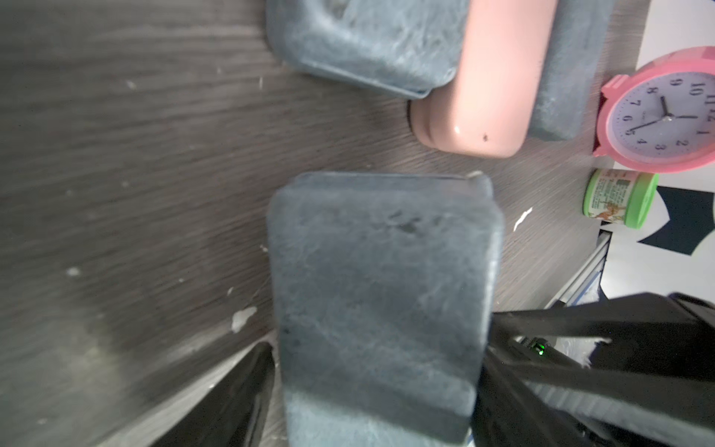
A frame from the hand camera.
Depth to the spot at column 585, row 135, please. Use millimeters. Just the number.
277
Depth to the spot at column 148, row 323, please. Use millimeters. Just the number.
80
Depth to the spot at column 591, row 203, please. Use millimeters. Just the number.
317
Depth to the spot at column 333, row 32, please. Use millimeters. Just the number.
64
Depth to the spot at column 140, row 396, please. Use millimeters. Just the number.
83
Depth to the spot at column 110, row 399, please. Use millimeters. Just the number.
79
